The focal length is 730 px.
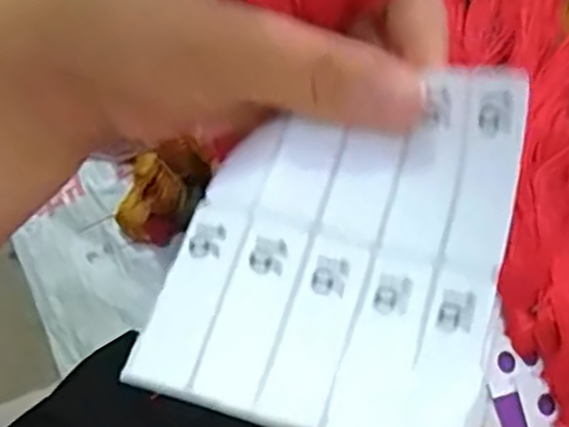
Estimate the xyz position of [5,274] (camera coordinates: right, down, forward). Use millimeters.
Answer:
(-384, 87, 1046)

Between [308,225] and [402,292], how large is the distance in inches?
1.21

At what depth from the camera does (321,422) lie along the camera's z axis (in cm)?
17.7

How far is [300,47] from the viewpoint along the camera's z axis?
0.195 m

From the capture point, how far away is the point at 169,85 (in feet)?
0.666

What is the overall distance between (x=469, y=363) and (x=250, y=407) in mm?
56

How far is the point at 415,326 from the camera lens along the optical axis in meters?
0.186

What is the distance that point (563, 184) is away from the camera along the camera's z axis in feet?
1.224

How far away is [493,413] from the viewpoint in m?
0.374

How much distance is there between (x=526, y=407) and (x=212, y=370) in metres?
0.248

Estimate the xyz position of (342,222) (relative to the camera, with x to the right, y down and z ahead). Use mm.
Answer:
(16, 3, 196)

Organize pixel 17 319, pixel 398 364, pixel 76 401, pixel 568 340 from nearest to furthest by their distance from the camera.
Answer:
1. pixel 398 364
2. pixel 568 340
3. pixel 76 401
4. pixel 17 319

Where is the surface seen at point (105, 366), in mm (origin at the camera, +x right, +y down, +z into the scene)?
(-126, 109, 522)

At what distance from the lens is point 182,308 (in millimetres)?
189

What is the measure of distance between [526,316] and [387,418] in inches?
8.62

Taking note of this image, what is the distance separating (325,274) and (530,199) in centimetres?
21.9

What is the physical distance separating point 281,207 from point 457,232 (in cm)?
4.8

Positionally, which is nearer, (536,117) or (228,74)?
(228,74)

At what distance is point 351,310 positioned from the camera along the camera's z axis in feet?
0.619

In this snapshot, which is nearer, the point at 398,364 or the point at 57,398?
the point at 398,364

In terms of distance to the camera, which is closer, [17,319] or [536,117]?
[536,117]

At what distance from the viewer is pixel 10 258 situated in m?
1.056

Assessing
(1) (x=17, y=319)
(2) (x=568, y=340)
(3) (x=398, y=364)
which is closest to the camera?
(3) (x=398, y=364)
